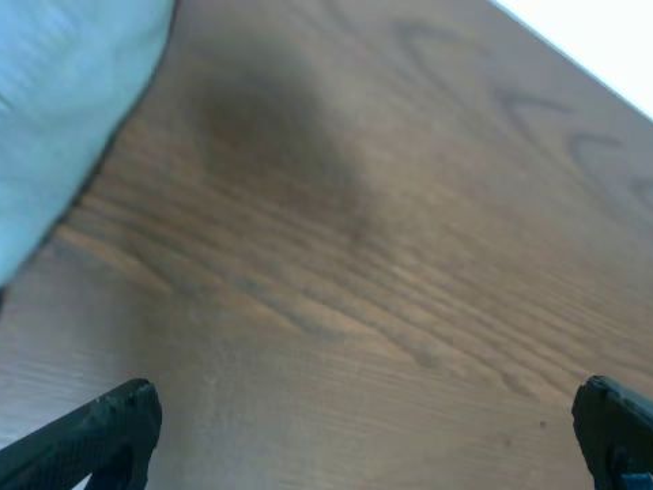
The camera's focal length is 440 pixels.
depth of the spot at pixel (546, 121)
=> Roughly 16.1 in.
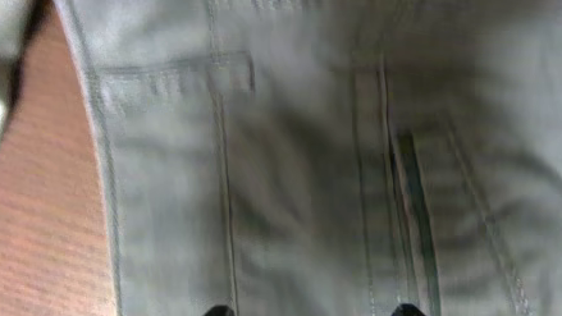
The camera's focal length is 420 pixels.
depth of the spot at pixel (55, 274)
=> Roughly 6.3 in.
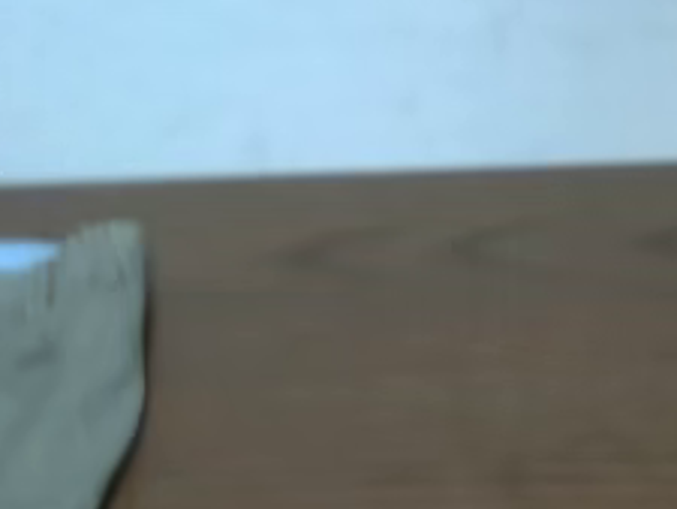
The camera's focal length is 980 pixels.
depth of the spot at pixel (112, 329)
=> Roughly 18.1 in.
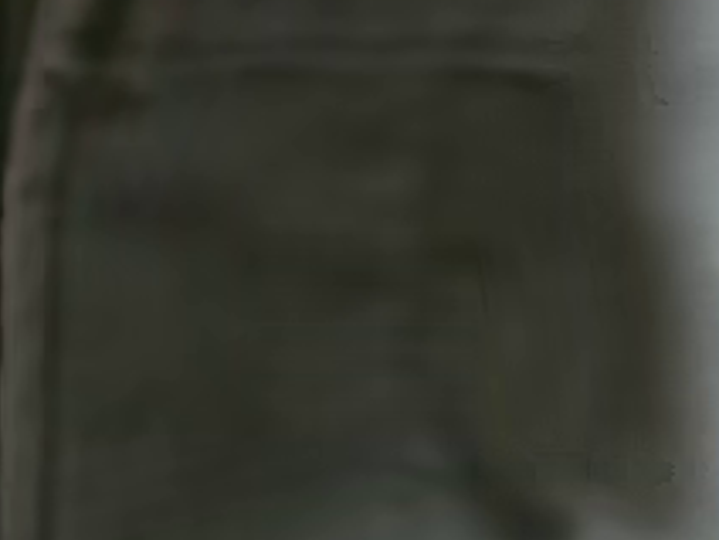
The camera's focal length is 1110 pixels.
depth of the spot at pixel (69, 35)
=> Roughly 3.9 in.
